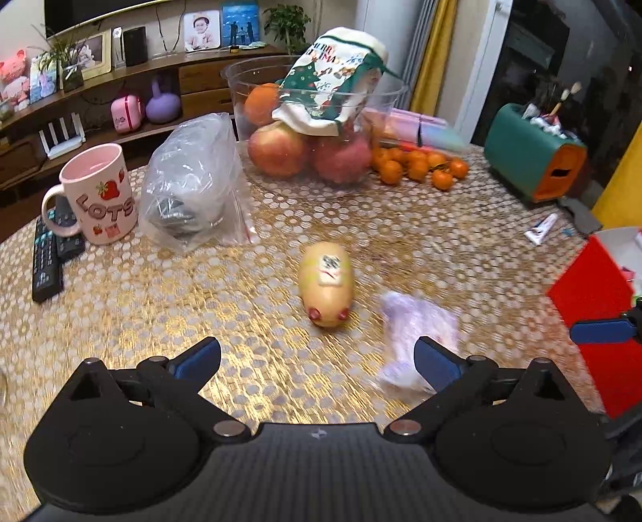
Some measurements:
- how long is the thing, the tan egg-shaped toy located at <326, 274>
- around 7.4 cm
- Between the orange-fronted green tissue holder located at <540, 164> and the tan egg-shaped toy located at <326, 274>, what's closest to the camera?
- the tan egg-shaped toy
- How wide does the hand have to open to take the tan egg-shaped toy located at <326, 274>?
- around 4.5 cm
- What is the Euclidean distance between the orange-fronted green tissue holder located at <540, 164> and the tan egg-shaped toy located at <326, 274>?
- around 41.9 cm
